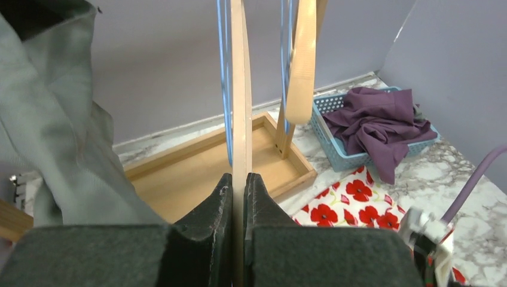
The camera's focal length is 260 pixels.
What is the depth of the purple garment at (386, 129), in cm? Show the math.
Actual span ≈ 21.4 cm
Edges: (350, 89), (407, 153)
Span in the image = √((407 − 350)² + (153 − 89)²) = 86 px
Depth = focal length × actual span ÷ span in the image = 260 × 21.4 ÷ 86 = 64.7 cm
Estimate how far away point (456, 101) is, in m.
0.76
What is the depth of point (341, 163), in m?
0.65
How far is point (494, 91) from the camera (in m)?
0.67
